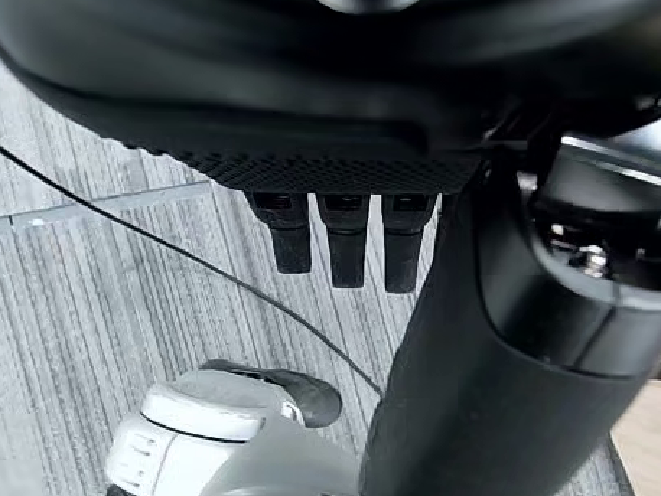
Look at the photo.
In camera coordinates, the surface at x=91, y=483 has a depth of 0.545 m.
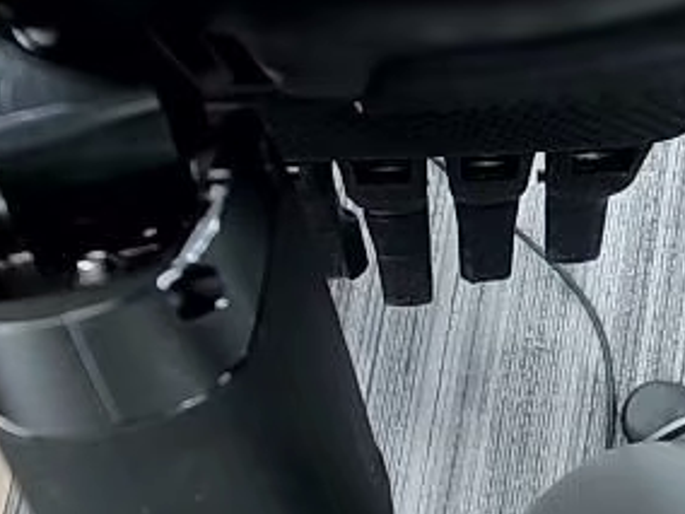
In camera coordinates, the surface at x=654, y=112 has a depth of 0.071 m.
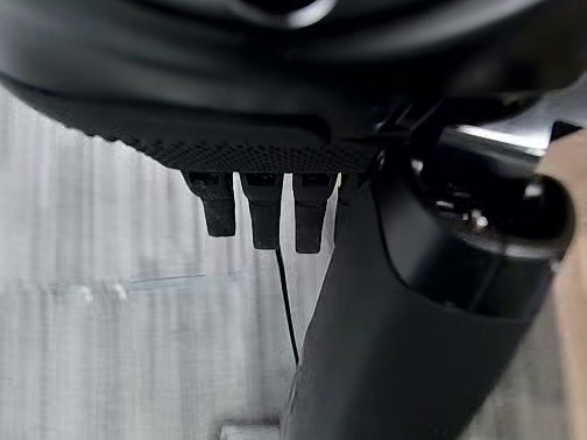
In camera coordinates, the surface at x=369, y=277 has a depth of 0.065 m.
